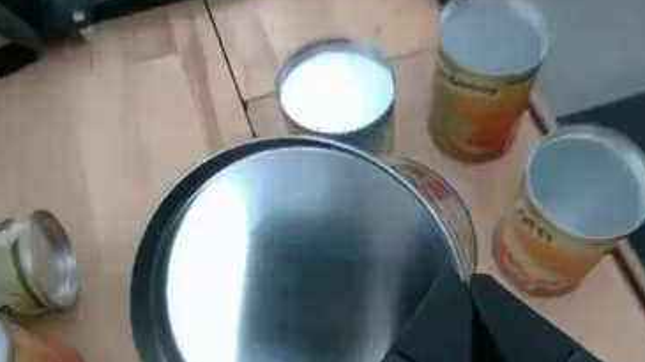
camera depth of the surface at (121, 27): 21.8 in
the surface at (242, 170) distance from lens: 5.7 in
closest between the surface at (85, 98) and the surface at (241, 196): the surface at (241, 196)
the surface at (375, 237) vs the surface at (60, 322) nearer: the surface at (375, 237)
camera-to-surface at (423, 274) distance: 5.1 in
